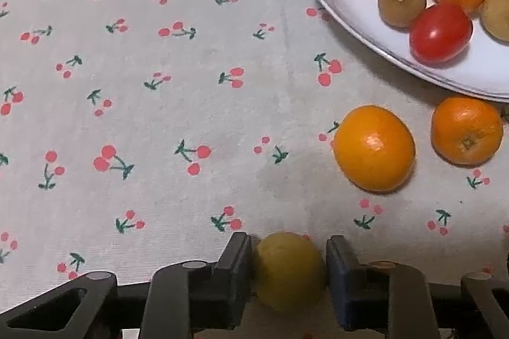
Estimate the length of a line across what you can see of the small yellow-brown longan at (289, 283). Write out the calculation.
Real size ~ 2.8 cm
Edge pixels: (289, 313), (290, 232)
Size in the image = sqrt((290 - 289)**2 + (313 - 232)**2) = 81 px
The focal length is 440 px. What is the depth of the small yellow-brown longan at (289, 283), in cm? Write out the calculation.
Depth = focal length * real size / size in the image = 440 * 2.8 / 81 = 15.2 cm
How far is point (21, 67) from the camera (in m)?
0.198
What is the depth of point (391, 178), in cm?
17.3
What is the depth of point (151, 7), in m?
0.223
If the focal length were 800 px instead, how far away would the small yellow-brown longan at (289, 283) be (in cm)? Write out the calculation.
Depth = focal length * real size / size in the image = 800 * 2.8 / 81 = 27.7 cm
